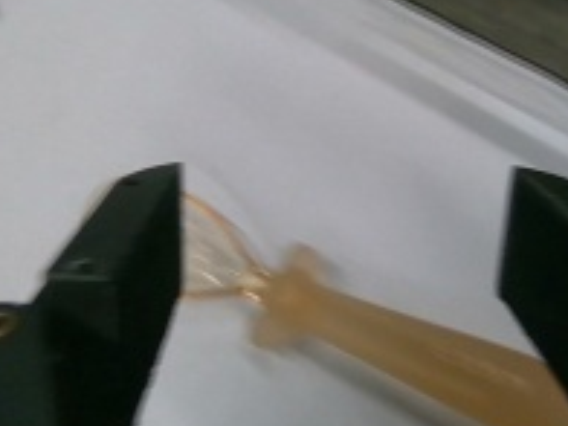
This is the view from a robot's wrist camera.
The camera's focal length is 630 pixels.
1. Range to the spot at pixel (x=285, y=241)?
17.1 centimetres
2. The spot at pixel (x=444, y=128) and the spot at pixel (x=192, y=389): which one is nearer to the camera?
the spot at pixel (x=192, y=389)
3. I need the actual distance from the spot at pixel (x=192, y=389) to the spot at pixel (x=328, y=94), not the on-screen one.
9.6 centimetres
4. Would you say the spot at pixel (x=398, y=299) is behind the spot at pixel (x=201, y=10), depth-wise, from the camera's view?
no
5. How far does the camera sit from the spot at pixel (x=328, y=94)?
19.5 centimetres
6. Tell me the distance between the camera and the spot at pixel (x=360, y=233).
17.0 centimetres
